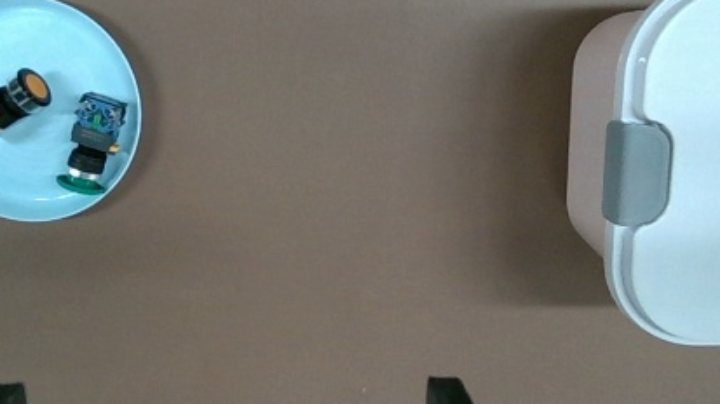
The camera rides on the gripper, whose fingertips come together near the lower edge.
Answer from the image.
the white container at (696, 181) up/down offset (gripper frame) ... 0.5 in up.
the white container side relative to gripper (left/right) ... Right.
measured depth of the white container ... 16.3 in.
